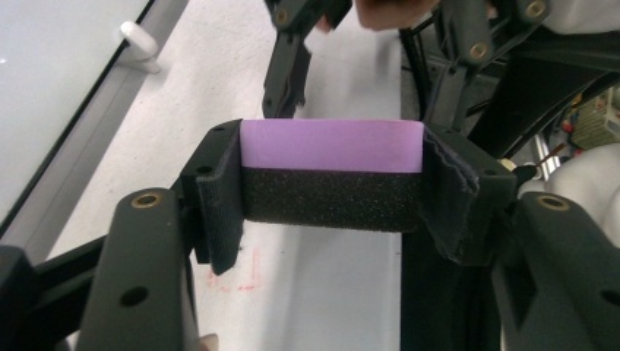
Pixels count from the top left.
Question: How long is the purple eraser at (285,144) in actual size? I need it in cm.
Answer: 5.5 centimetres

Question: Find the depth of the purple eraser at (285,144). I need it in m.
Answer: 0.097 metres

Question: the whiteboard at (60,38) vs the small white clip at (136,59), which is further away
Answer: the small white clip

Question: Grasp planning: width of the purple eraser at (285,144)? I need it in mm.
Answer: 15 millimetres

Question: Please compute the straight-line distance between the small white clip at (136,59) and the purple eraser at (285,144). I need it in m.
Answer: 0.172 metres

